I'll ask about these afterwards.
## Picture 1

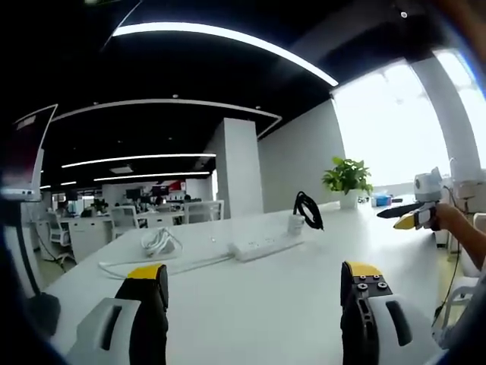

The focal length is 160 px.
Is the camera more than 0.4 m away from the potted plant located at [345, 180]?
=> Yes.
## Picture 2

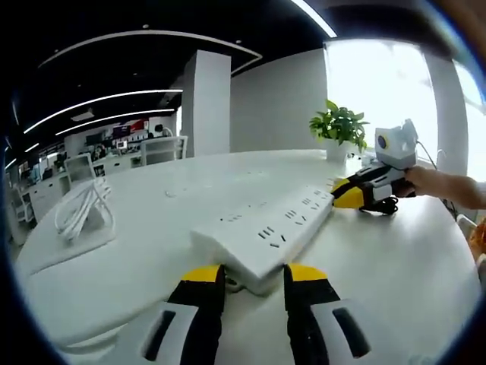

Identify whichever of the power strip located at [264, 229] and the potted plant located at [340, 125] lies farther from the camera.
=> The potted plant.
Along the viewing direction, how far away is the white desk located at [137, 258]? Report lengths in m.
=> Around 0.125 m.
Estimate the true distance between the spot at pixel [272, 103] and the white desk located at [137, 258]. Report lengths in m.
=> Around 2.980 m.
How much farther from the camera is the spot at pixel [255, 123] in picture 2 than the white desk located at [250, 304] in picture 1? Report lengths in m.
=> 2.795 m.
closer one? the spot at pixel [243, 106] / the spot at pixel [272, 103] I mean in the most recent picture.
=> The spot at pixel [272, 103].
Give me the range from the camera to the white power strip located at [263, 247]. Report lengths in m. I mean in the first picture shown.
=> Around 0.347 m.
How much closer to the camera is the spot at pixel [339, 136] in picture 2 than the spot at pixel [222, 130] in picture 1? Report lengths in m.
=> 2.230 m.
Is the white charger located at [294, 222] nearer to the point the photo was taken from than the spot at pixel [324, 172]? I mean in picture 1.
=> Yes.
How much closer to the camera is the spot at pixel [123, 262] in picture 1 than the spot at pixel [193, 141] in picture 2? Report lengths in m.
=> 2.097 m.
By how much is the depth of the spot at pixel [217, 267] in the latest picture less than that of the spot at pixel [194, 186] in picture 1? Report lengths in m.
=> 4.909 m.
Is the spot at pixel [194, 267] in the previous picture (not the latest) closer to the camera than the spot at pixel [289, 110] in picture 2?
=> Yes.
